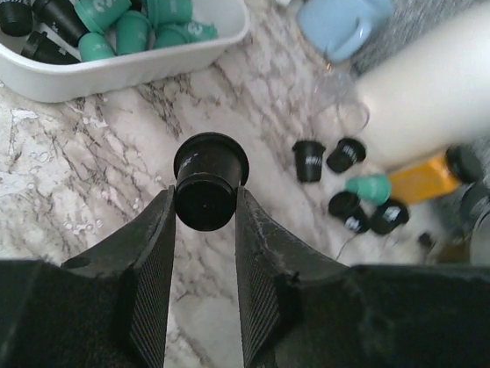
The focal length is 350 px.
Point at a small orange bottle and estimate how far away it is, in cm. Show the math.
Position in the image: (430, 179)
Edges: (427, 160), (442, 195)
Apparent span = √((442 − 427)² + (195 − 160)²) = 38 px
Physical span ≈ 4.1 cm
Depth = focal length × physical span ÷ apparent span = 350 × 4.1 ÷ 38 = 37.8 cm
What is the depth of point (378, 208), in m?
0.402
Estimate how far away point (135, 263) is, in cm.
7.4
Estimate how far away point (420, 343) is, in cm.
2.9
